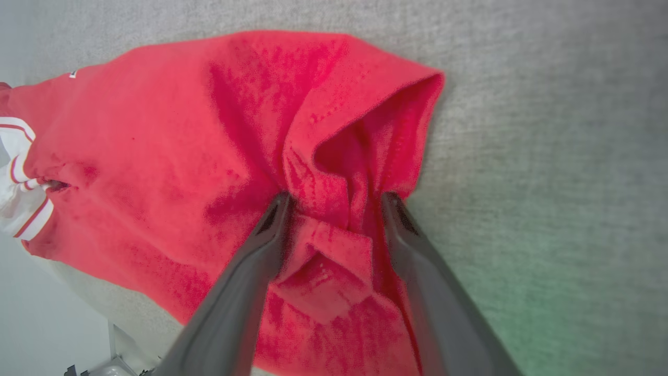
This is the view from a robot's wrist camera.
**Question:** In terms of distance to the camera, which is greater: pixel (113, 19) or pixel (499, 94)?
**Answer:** Pixel (113, 19).

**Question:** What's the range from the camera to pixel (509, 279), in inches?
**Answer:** 2.7 in.

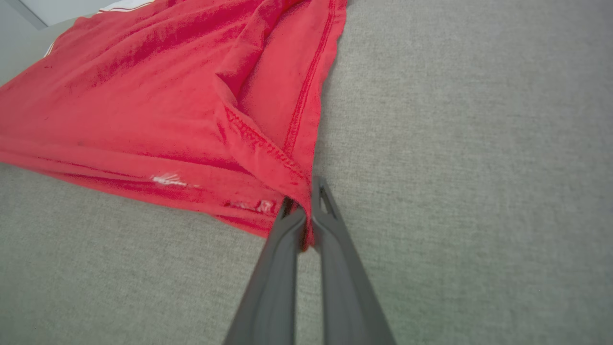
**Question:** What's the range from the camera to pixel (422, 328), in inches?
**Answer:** 4.1 in.

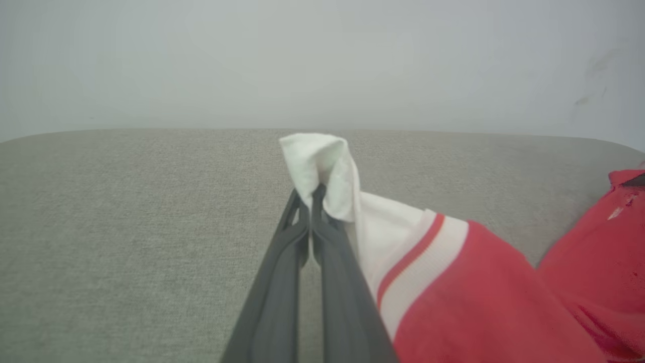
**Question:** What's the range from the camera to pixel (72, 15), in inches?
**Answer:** 14.5 in.

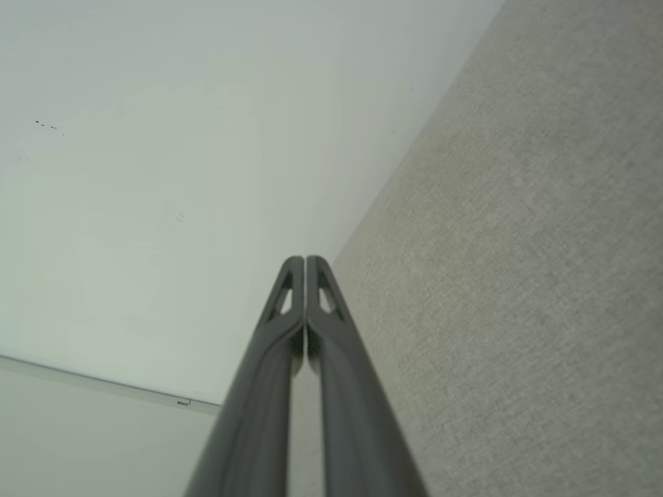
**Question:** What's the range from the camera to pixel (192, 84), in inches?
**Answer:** 21.1 in.

